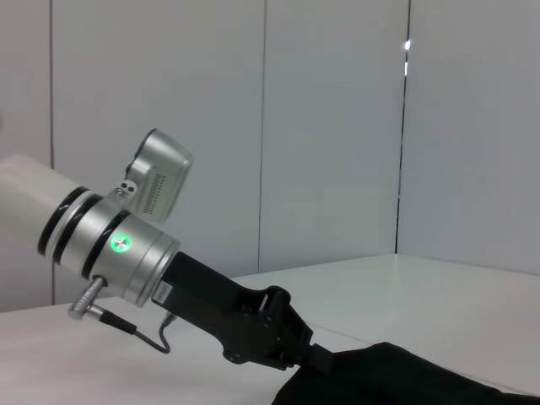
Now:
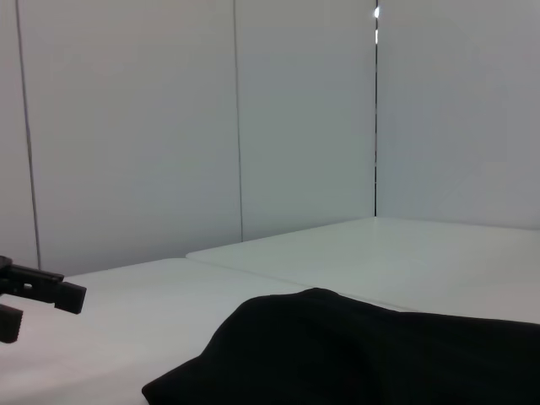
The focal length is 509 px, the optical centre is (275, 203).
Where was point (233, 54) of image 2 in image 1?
[259, 85]
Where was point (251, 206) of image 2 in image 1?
[270, 237]
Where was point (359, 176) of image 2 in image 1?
[381, 211]
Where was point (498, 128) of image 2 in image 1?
[527, 170]
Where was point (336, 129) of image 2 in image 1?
[359, 163]
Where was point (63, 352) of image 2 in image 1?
[68, 389]
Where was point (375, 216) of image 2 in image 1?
[395, 253]
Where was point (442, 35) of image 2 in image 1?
[472, 74]
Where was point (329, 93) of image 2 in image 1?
[354, 126]
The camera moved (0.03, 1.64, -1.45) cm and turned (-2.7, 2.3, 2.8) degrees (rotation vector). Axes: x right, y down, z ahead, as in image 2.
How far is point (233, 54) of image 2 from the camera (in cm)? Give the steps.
Match in image 1: (259, 85)
Lens distortion: small
With the camera's turn undone = (259, 85) rotated by (2.7, -2.3, -2.8) degrees = (232, 61)
Shift in y = 61 - 54 = 7 px, too small to triangulate
Depth by eye ≈ 101.6 cm
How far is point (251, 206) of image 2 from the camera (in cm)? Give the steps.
Match in image 1: (270, 237)
Lens distortion: small
With the camera's turn undone = (270, 237) rotated by (2.7, -2.3, -2.8) degrees = (251, 214)
Shift in y = 214 - 206 = 8 px, too small to triangulate
Depth by eye ≈ 107.5 cm
